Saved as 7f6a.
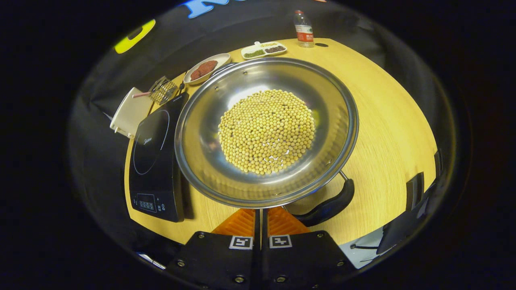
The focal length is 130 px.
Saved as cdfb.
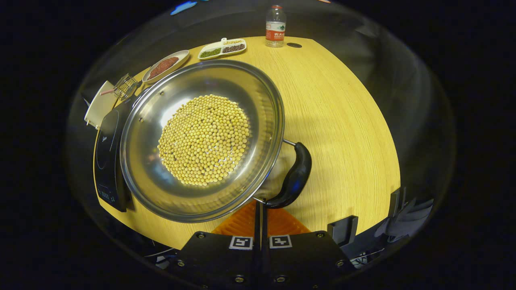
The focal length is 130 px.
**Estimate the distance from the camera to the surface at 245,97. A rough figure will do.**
19 cm

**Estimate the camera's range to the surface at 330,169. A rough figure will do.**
18 cm

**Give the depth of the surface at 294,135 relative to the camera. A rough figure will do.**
20 cm

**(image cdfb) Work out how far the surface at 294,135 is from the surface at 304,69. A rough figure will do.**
22 cm

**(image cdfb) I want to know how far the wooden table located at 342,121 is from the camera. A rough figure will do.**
20 cm

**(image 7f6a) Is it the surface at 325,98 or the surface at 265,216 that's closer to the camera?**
the surface at 265,216

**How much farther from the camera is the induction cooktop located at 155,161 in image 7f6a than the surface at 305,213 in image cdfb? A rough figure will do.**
4 cm

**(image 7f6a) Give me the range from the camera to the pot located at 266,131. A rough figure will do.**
19 cm

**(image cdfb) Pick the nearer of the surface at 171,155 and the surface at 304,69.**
the surface at 171,155

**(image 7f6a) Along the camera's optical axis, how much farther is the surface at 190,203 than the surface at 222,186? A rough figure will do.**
5 cm

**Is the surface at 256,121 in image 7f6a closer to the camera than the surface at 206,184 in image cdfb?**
no

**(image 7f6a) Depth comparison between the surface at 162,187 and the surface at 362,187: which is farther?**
the surface at 162,187

